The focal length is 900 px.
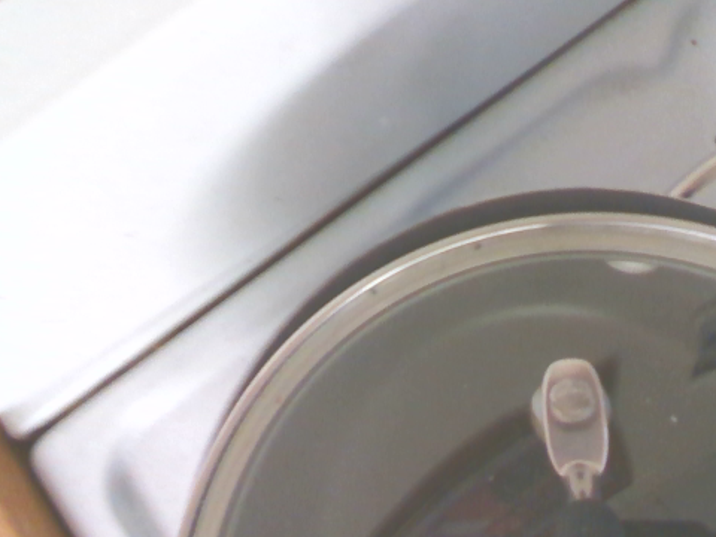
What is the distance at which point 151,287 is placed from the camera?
0.258 metres

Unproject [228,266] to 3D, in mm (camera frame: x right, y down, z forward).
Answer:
(-39, -1, 272)

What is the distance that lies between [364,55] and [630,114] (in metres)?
0.104

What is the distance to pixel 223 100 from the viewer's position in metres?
0.217

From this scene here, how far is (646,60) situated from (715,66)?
22 millimetres

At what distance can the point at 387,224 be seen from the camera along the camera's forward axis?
0.291 m

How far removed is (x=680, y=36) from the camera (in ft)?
0.955

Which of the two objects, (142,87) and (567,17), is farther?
(567,17)

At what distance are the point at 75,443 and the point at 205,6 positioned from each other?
0.155m

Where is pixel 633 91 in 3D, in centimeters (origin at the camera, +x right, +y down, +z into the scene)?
(9.0, -5.8, 29.1)

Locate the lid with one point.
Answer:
(540,385)

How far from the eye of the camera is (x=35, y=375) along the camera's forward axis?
259mm

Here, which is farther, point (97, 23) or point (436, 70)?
point (436, 70)

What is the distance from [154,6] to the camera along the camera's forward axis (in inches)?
7.78

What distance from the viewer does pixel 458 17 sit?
0.797 feet

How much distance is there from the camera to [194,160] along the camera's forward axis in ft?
0.745

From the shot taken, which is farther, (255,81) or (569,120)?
(569,120)

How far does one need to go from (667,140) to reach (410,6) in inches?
4.27
